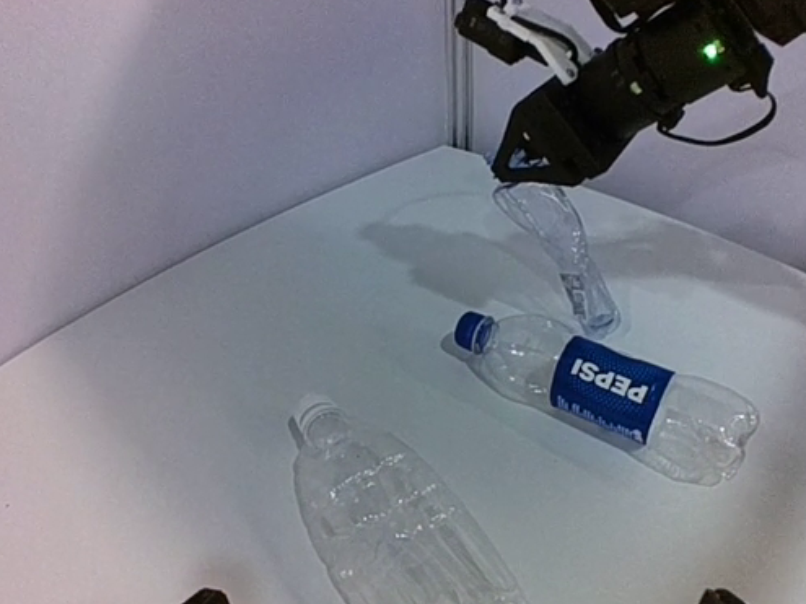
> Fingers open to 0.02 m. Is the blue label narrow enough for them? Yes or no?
no
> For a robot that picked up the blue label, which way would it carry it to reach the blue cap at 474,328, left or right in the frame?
left
